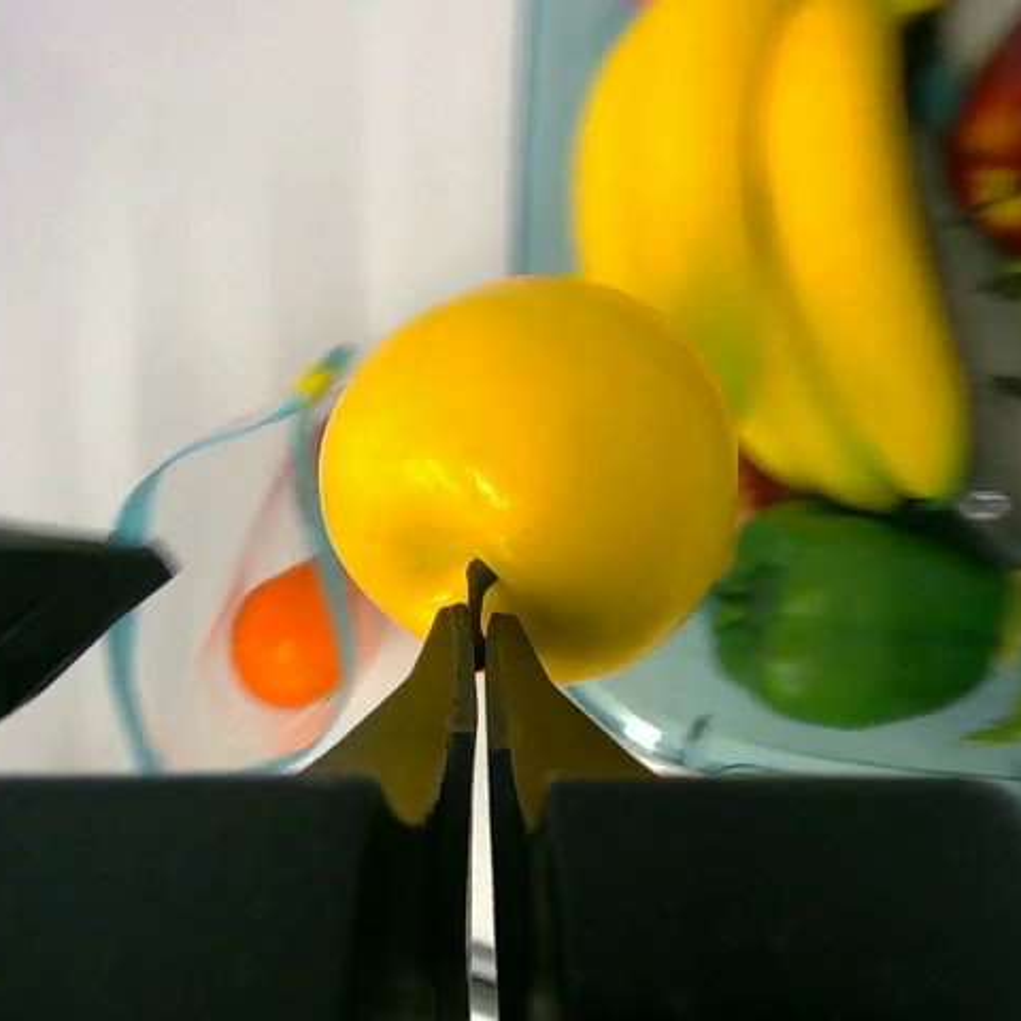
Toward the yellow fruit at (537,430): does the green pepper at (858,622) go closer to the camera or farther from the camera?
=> closer
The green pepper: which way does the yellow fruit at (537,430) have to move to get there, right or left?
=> right
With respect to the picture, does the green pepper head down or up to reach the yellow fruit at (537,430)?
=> up
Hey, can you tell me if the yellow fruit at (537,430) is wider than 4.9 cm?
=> yes
